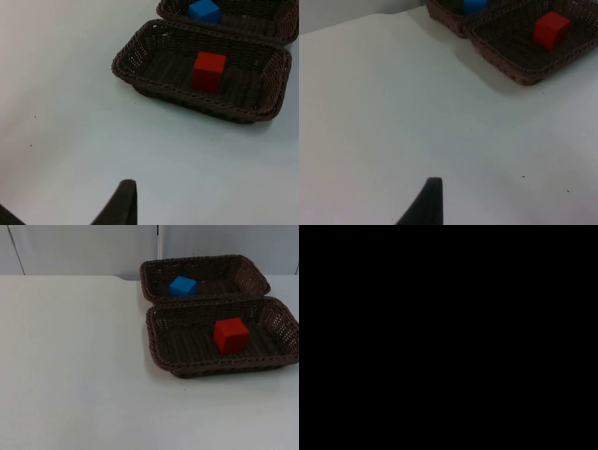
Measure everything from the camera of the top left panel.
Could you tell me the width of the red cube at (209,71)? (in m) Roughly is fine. 0.05 m
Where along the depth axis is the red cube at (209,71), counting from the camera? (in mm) Roughly 488 mm.
